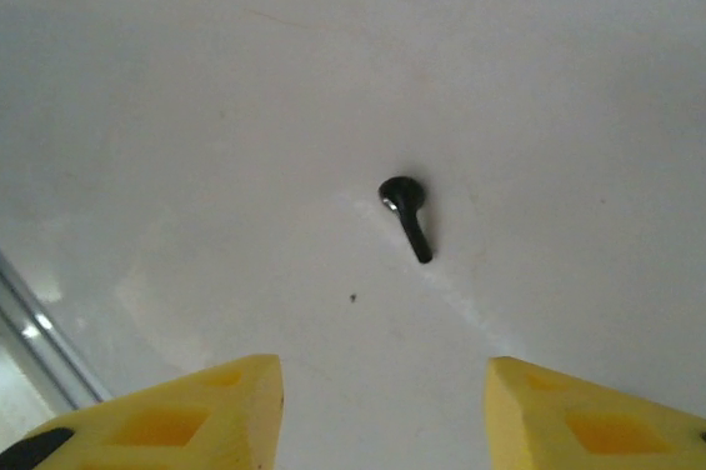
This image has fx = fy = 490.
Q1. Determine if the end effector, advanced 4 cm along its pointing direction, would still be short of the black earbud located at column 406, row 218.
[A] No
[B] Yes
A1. [B]

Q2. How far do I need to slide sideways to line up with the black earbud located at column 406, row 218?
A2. right: 0.8 cm

